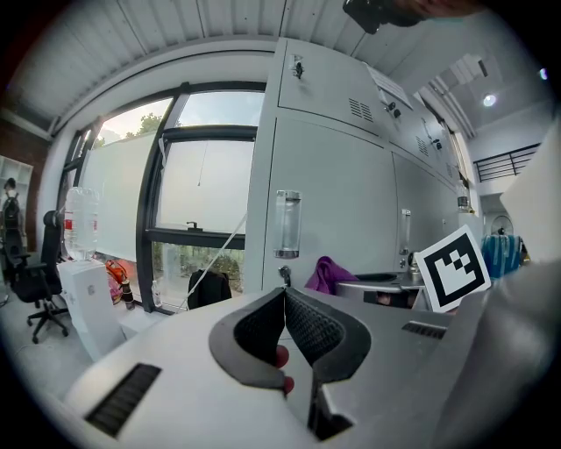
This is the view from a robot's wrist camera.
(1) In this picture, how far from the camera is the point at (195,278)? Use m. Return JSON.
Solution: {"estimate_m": 0.681}
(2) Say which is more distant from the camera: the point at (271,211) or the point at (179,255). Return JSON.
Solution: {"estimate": "point at (179,255)"}
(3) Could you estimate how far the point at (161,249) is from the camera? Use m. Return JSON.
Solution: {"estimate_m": 0.951}
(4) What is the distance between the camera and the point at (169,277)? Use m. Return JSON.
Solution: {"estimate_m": 0.976}
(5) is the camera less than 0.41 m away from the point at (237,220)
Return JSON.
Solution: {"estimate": false}
